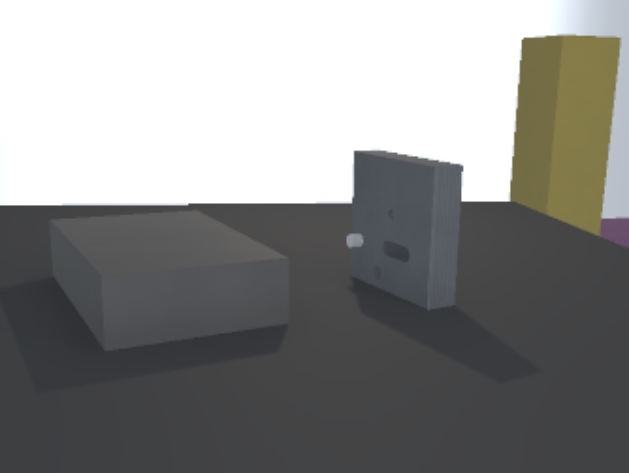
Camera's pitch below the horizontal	12°
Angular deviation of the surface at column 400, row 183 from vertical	0°
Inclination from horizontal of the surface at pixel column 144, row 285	90°
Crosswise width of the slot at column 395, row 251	14 millimeters
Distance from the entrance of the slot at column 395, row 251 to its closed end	17 millimeters
